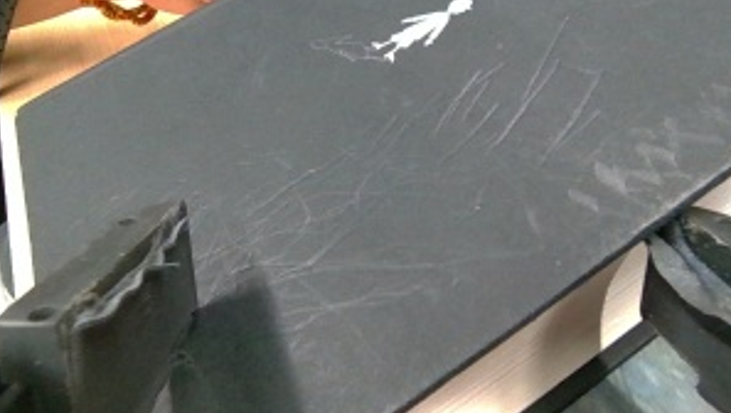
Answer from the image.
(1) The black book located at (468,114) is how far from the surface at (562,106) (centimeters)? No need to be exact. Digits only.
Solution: 2
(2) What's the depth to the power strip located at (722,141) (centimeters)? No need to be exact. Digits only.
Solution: power strip not visible
